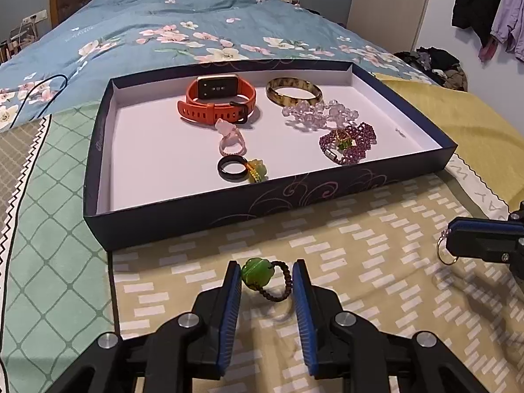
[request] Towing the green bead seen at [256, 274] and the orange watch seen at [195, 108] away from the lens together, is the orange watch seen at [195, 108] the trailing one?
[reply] no
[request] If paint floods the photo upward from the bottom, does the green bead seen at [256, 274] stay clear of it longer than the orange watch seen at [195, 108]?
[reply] no
